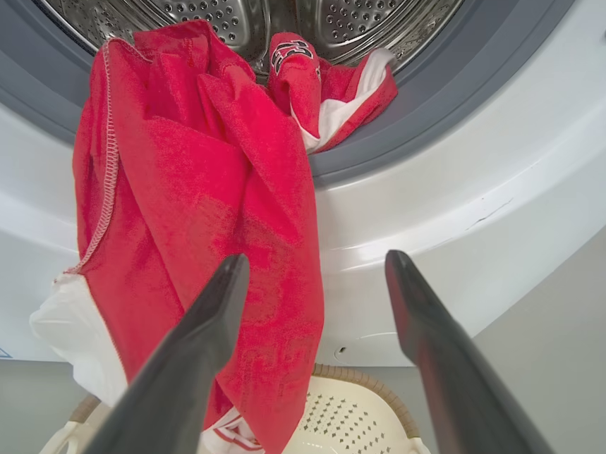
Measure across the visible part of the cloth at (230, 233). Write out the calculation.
True span: about 14.3 cm
Opposite edges: (75, 188), (318, 259)
Span in the image = sqrt((318 - 75)^2 + (259 - 188)^2) = 253 px
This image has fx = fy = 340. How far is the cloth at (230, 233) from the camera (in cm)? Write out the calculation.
Depth = focal length * true span / span in the image = 340 * 14.3 / 253 = 19.2 cm
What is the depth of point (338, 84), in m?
0.237
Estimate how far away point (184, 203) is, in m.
0.181
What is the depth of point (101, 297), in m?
0.221
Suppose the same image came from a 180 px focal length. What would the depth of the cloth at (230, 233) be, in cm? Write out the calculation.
Depth = focal length * true span / span in the image = 180 * 14.3 / 253 = 10.2 cm
